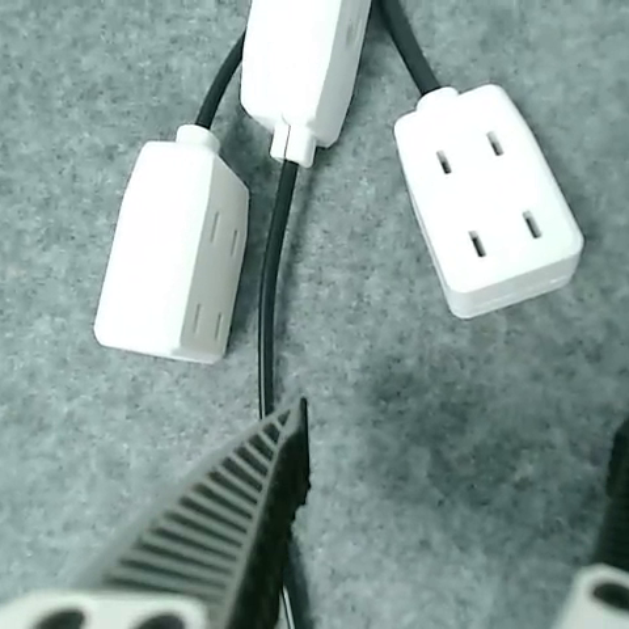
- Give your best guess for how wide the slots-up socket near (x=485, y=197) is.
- 1.2 inches
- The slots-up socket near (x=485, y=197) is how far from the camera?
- 5.0 inches
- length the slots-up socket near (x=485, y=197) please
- 2.2 inches
